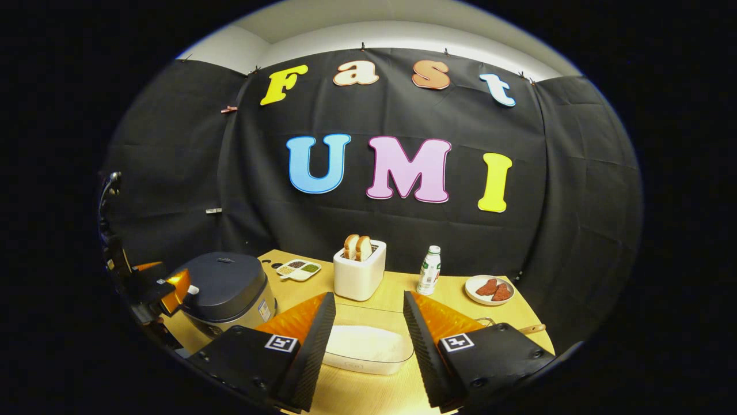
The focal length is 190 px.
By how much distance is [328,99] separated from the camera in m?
0.77

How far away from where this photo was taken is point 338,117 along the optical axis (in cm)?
78.7

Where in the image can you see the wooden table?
(369, 397)

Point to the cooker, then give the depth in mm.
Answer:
(228, 287), 239 mm

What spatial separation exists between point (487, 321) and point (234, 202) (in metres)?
1.25

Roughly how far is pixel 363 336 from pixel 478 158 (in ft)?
3.01

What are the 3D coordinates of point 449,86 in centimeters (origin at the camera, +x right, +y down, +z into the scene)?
(42.6, -75.8, 69.9)

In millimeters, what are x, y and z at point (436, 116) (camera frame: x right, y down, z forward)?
(326, -527, 742)

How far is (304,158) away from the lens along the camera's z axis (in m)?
0.82

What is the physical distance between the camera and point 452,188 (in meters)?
0.79

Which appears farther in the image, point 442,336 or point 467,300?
point 467,300

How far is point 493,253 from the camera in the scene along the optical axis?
0.80m

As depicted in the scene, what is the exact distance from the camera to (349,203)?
85.7 cm

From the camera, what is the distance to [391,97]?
749 millimetres

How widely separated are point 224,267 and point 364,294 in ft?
1.38

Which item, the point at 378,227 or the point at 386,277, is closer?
the point at 386,277

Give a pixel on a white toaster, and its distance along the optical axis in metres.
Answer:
[357,270], 0.514 metres

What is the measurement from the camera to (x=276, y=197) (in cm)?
84.0

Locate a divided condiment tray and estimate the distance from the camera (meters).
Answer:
(297,269), 0.691 meters

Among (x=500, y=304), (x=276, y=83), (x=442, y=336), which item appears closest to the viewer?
(x=442, y=336)

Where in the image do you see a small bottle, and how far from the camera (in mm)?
[429, 270], 562 mm

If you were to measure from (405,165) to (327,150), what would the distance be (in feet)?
1.22
